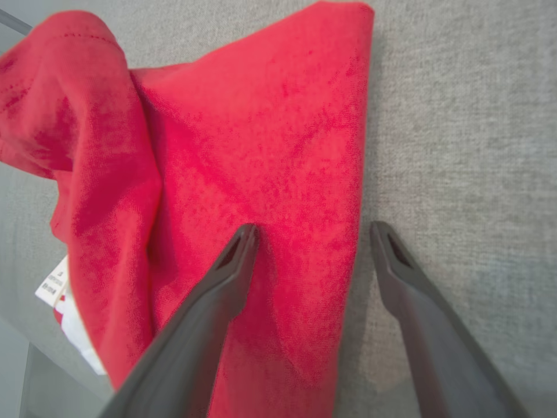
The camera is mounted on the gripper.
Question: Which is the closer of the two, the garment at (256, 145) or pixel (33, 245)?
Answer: the garment at (256, 145)

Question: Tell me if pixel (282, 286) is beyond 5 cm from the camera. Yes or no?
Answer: yes

